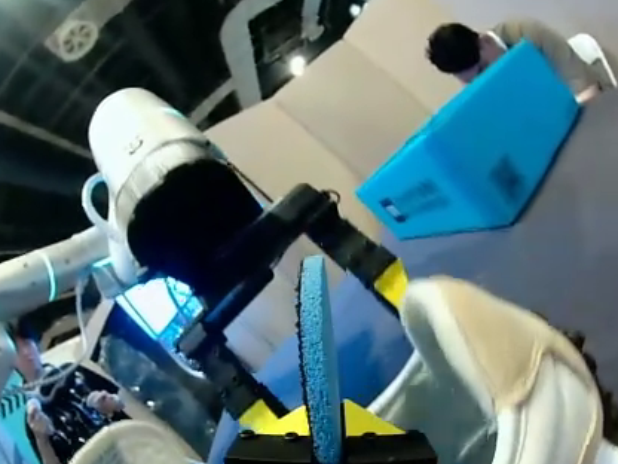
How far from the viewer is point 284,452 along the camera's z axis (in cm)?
6.8

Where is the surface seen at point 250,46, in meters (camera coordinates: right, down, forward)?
(-1.025, -3.184, 4.604)

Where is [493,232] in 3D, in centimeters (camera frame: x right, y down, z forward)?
(21.8, -0.7, 32.6)

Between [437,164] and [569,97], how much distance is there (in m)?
0.29

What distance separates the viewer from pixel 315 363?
0.07 meters

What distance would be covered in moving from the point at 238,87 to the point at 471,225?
17.876 ft

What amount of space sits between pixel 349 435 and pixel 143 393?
2638mm

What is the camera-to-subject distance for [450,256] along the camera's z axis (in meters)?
0.38

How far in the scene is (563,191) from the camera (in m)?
0.25

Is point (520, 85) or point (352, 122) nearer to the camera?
point (520, 85)

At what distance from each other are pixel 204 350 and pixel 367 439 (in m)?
0.13

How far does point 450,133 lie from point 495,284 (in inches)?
6.42

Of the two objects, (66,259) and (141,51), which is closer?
(66,259)

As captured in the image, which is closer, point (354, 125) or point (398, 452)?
point (398, 452)

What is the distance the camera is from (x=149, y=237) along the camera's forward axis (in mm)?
139

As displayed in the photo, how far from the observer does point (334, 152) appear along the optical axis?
90.92 inches

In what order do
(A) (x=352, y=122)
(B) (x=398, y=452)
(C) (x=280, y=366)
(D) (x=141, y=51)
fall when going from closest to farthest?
(B) (x=398, y=452) → (C) (x=280, y=366) → (A) (x=352, y=122) → (D) (x=141, y=51)

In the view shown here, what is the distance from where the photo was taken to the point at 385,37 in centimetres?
206.1

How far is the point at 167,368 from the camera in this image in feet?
6.79

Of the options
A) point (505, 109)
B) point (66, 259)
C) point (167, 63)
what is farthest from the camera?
point (167, 63)

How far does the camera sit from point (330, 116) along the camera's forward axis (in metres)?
2.30

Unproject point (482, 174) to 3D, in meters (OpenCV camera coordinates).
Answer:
(0.184, -0.069, 0.300)

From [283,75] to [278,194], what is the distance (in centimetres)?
403.6
